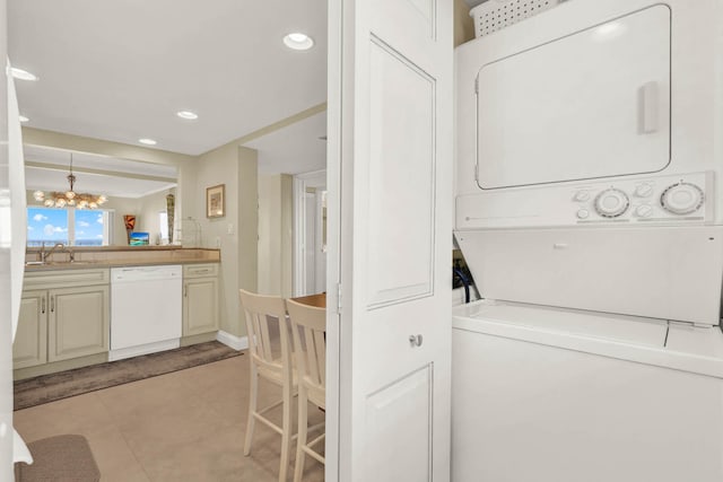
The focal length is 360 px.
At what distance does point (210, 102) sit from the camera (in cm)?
277

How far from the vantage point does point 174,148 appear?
13.2ft

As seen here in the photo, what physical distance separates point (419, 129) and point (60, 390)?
3.26m

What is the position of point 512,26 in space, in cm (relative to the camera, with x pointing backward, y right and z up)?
(-142, 60, 86)

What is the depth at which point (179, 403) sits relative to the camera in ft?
8.11

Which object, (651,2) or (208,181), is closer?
(651,2)

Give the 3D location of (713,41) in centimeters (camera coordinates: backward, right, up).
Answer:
(-104, 102, 58)

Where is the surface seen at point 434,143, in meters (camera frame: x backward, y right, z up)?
(-1.27, 0.26, 0.35)

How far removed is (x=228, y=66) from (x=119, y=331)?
2.64 meters

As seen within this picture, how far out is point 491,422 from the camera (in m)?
1.32

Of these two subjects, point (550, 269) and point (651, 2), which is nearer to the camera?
point (651, 2)

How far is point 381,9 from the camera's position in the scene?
1.00 m

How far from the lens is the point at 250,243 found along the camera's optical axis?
3822mm

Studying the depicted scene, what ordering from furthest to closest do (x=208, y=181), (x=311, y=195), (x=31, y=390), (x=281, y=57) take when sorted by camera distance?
1. (x=311, y=195)
2. (x=208, y=181)
3. (x=31, y=390)
4. (x=281, y=57)

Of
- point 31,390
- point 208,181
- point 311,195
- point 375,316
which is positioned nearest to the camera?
point 375,316

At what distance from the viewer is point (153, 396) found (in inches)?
102

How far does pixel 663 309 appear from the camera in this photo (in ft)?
4.21

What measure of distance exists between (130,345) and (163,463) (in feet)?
6.45

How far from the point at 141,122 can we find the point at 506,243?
3248 millimetres

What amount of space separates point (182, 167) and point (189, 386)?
2.65 metres

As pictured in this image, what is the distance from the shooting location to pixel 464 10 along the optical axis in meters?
1.75

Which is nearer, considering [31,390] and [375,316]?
[375,316]

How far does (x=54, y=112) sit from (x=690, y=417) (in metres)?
4.23
